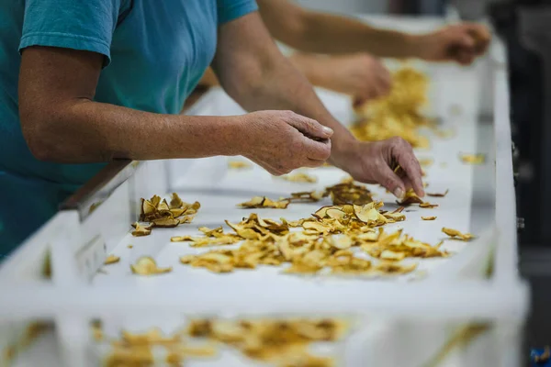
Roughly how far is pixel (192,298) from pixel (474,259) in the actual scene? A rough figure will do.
I get 0.3 meters.
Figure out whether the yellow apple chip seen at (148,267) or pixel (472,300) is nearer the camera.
Pixel (472,300) is in front.
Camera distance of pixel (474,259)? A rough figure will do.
It's roughly 1.4 meters from the lens.
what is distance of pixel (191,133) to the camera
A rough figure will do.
That's 1.6 meters.
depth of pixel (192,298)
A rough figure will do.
Somewhere near 1.3 meters.
